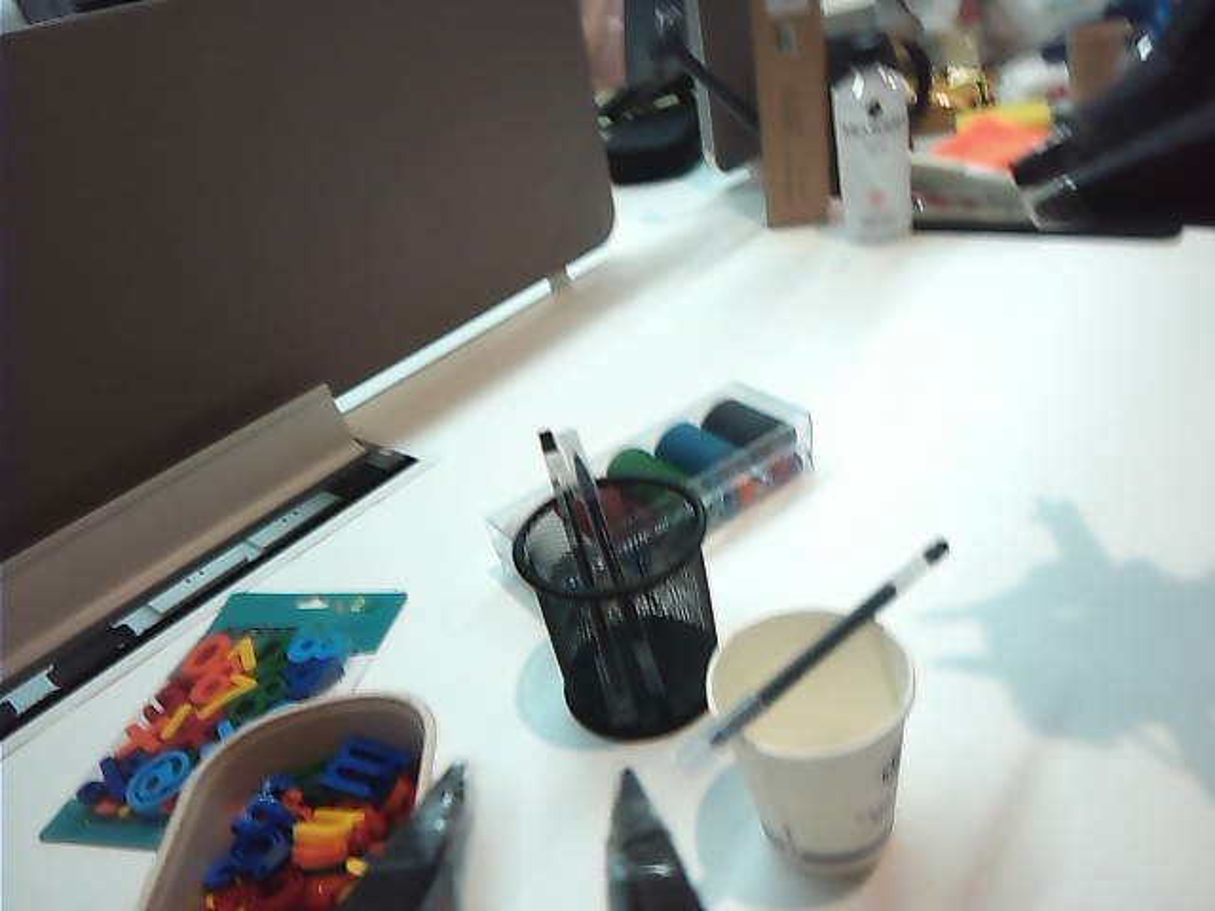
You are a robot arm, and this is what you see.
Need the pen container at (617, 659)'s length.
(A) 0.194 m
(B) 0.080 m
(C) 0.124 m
(C) 0.124 m
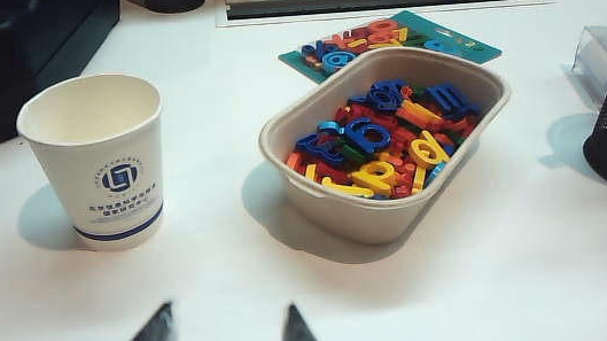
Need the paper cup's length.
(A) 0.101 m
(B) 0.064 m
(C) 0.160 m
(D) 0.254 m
(A) 0.101 m
